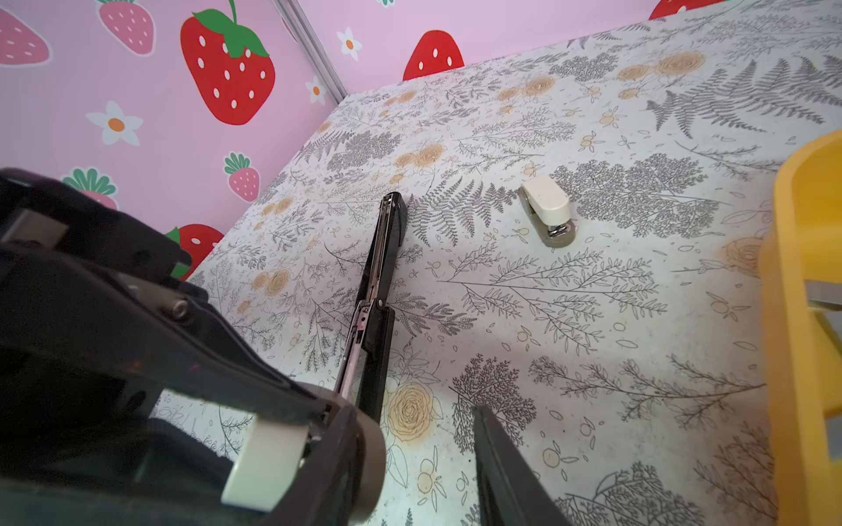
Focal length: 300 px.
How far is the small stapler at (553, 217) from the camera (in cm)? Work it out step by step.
Physical size ≈ 6.1 cm
Endpoints: (534, 178), (567, 244)
Size in pixels = √((567 − 534)² + (244 − 178)²) = 74 px
Distance = focal length × physical size / size in pixels = 300 × 6.1 / 74 = 24.7 cm
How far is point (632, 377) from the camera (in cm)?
18.0
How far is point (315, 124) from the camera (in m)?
0.74
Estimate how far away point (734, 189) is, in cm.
21.8
